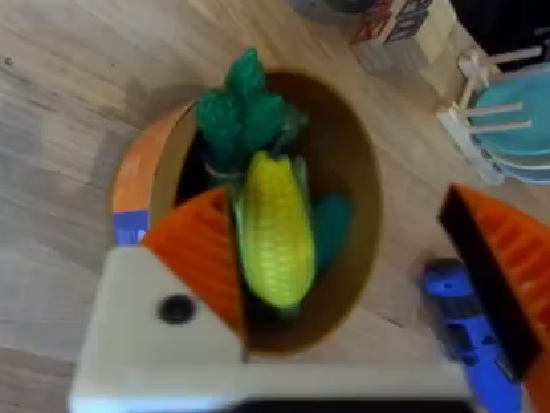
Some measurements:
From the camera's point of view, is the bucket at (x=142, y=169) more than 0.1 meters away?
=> yes
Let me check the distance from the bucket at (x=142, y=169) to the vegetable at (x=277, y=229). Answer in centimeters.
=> Close to 7.4 centimeters.
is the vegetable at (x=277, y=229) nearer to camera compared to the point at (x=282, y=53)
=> yes
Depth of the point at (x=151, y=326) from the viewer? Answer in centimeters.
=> Roughly 10.8 centimeters from the viewpoint.
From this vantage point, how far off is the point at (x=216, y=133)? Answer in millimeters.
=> Depth: 192 millimeters.
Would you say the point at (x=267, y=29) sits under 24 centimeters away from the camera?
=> no
